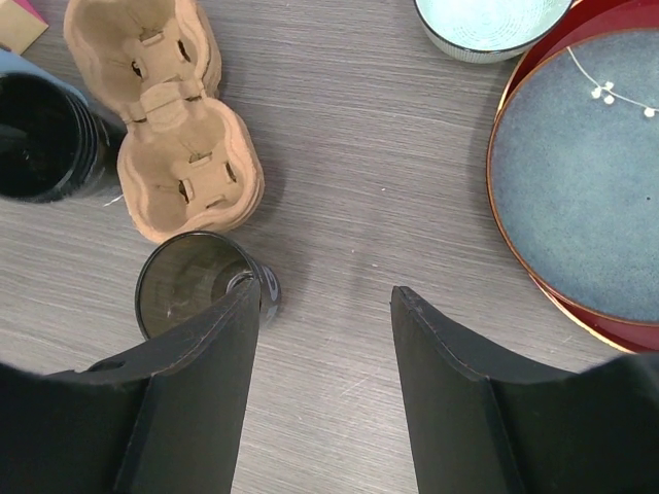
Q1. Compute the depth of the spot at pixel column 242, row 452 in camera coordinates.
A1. 33.9 centimetres

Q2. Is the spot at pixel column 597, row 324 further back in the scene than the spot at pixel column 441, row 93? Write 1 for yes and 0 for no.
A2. 0

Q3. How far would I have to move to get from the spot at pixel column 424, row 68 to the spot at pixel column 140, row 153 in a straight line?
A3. 24.7 centimetres

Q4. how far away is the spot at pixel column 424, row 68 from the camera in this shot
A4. 34.5 centimetres

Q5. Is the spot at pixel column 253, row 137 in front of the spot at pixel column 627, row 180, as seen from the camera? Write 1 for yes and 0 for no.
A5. 0

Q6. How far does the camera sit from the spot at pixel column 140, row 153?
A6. 32.1 centimetres

